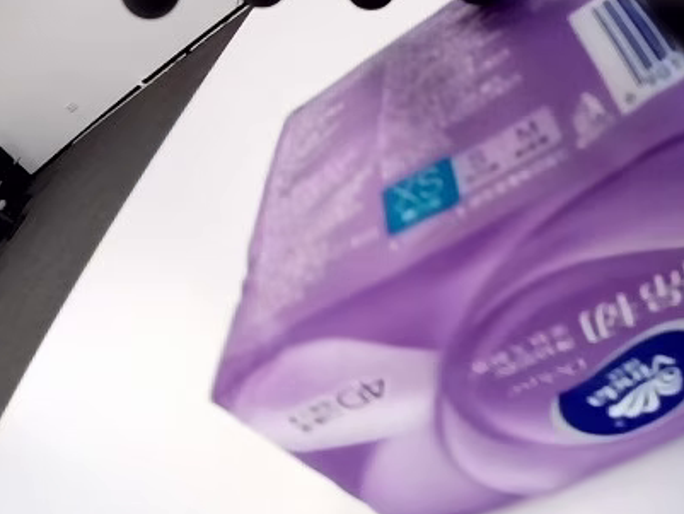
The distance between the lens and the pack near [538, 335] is 0.11 m.
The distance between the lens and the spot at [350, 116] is 0.14 m.
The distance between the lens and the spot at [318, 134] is 0.15 m.
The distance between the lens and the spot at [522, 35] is 0.12 m.
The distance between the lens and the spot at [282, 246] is 0.13 m.
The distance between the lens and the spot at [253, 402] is 0.12 m.
